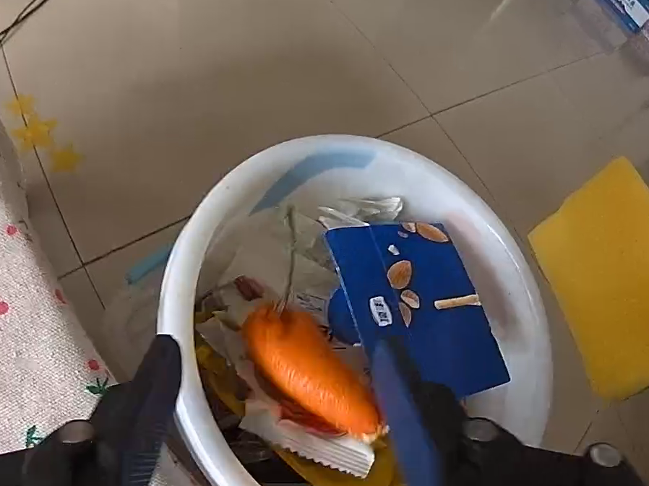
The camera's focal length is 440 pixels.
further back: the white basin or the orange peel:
the white basin
